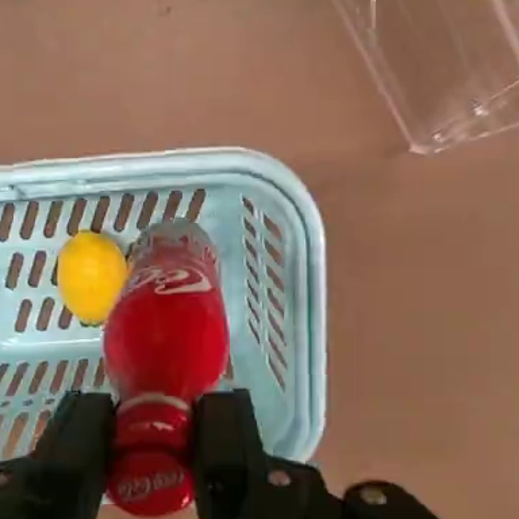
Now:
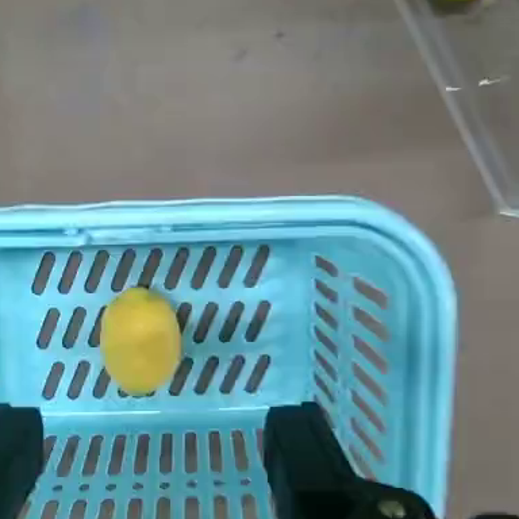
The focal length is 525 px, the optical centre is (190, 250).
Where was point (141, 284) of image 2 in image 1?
[93, 228]
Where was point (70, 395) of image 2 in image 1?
[39, 327]
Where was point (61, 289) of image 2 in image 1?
[23, 236]
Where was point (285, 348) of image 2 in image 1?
[224, 277]
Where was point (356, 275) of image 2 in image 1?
[264, 212]
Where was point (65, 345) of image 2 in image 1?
[31, 284]
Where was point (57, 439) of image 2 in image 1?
[29, 365]
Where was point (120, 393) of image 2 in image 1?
[82, 324]
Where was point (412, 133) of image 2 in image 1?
[328, 80]
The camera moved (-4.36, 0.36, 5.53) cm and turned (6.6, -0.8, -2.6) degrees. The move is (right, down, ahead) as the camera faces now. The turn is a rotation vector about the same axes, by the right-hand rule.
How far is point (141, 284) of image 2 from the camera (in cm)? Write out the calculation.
In image 1: (93, 228)
Lens distortion: small
Corrected for the turn = (93, 228) rotated by (-6.6, 0.8, 2.6) degrees = (100, 284)
Parallax in x = 100 - 141 = -41 px
Pixels from centre = 100 - 190 = -90 px
Depth = (focal length · move right - pixels from centre · move ahead) / parallax = (525 · (-4.36) - (-90) · 5.53) / (-41) = (-2289 - (-497.7)) / (-41) = -1791.3 / (-41) = 43.7 cm
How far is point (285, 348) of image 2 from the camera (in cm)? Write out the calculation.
In image 1: (224, 277)
Lens distortion: small
Corrected for the turn = (224, 277) rotated by (-6.6, 0.8, 2.6) degrees = (229, 340)
Parallax in x = 229 - 285 = -56 px
Pixels from centre = 229 - 190 = 39 px
Depth = (focal length · move right - pixels from centre · move ahead) / parallax = (525 · (-4.36) - 39 · 5.53) / (-56) = (-2289 - 215.67) / (-56) = -2504.67 / (-56) = 44.7 cm
